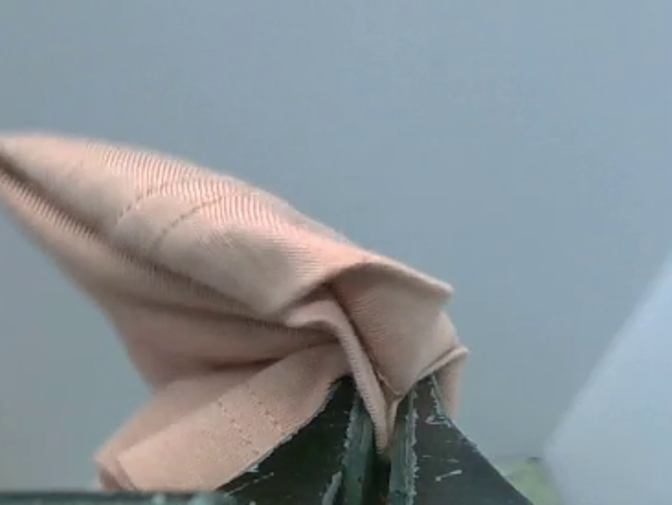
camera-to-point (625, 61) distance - 25.4 inches
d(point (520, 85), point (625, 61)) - 4.5 inches
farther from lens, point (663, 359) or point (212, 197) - point (663, 359)
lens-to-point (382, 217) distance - 25.6 inches
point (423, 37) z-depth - 21.8 inches
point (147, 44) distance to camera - 19.1 inches
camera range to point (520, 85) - 24.3 inches
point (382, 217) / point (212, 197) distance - 20.7 inches
